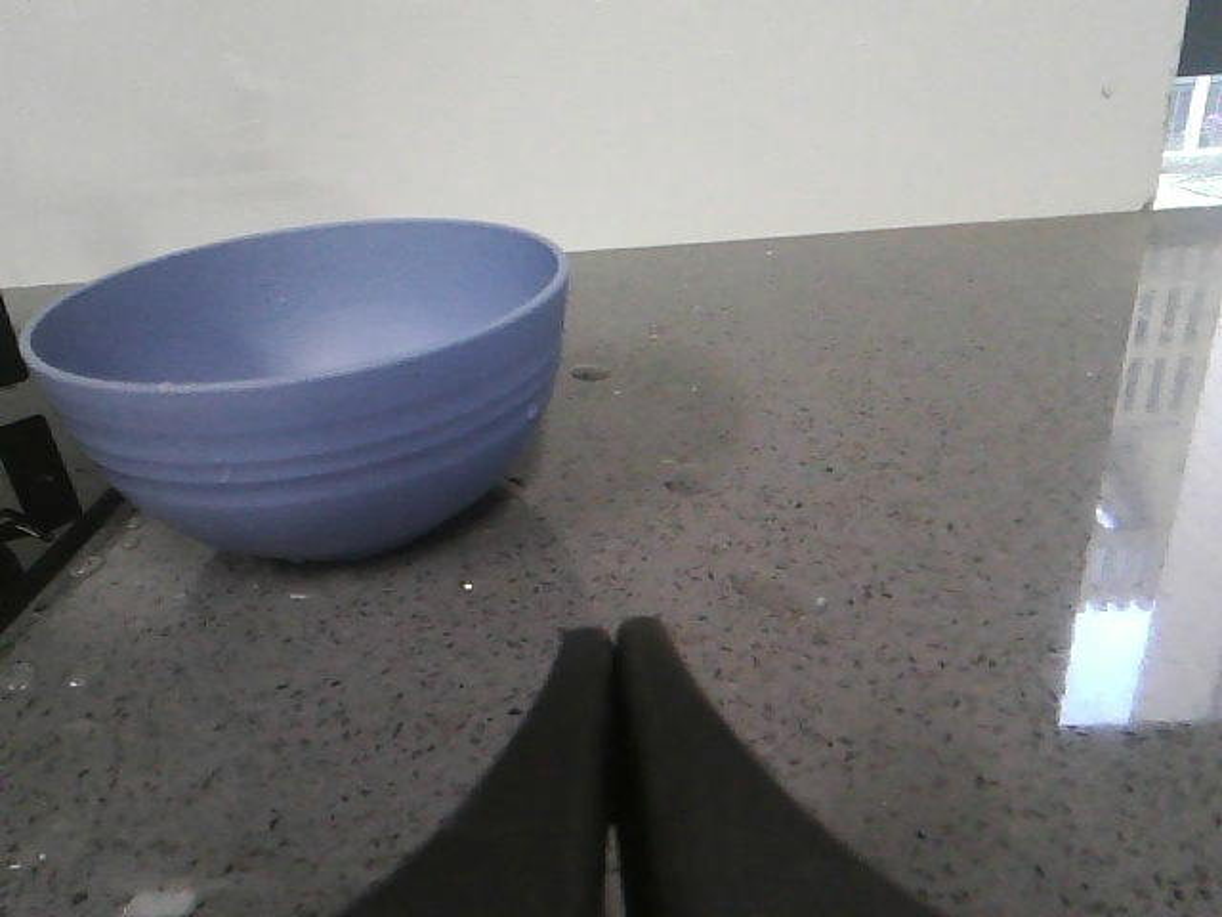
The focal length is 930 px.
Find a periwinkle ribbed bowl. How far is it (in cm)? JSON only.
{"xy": [308, 383], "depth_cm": 20.4}
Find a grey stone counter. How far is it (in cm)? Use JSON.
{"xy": [858, 478], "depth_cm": 29.5}
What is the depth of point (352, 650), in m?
0.236
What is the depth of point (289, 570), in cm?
27.1
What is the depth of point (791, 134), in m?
0.539
